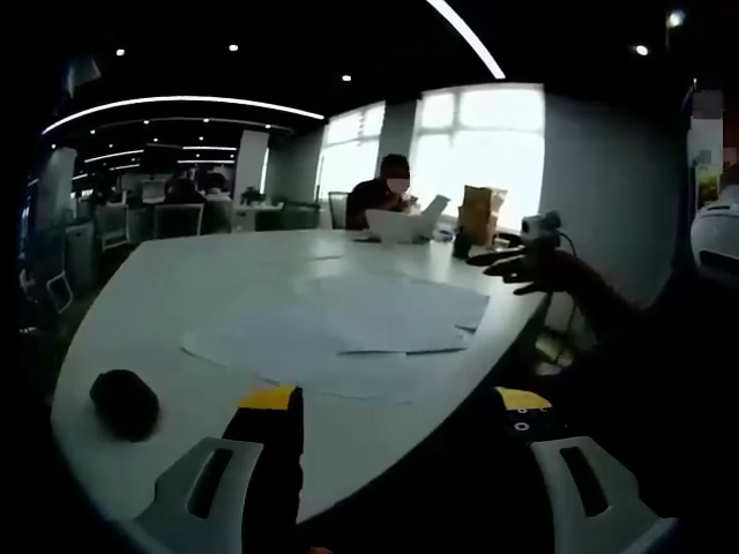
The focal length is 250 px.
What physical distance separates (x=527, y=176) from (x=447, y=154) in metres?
1.044

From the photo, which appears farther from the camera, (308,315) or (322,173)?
(322,173)

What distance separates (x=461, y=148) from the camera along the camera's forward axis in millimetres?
2513

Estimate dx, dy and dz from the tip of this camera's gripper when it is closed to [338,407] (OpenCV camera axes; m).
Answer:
(-0.044, 0.070, 0.074)

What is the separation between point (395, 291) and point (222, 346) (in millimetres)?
365

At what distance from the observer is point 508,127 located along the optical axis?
206.3cm

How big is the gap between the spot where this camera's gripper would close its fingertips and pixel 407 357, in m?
0.181

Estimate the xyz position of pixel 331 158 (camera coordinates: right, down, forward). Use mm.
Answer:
(-1110, -2313, 4256)

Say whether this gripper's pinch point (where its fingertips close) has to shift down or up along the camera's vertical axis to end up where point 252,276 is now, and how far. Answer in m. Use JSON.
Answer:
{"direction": "up", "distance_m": 0.053}

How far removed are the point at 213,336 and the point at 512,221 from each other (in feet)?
8.368

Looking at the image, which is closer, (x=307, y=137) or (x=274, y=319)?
(x=274, y=319)

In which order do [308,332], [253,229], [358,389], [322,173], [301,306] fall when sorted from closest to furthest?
[358,389] → [308,332] → [301,306] → [253,229] → [322,173]

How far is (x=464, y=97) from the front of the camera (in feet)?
7.703

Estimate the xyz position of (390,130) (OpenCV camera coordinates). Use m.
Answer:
(0.029, -2.201, 3.191)

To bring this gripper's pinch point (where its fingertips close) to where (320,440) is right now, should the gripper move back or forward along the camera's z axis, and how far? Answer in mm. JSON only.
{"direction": "forward", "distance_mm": 34}

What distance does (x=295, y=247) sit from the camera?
81.2 cm

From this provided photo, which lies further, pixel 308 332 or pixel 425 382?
pixel 308 332

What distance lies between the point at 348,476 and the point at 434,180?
307.0 centimetres

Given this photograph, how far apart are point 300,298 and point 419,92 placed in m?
3.527

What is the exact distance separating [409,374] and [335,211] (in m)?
1.777

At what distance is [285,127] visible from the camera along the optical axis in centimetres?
467.0

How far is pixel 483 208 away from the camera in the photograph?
1606 mm

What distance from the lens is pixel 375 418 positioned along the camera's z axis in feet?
0.632

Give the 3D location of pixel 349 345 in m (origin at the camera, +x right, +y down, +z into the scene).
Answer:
(-0.051, 0.088, 0.303)

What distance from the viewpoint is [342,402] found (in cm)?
20.6

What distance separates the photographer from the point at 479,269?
2.915ft

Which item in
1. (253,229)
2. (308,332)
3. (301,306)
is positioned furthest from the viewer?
(253,229)
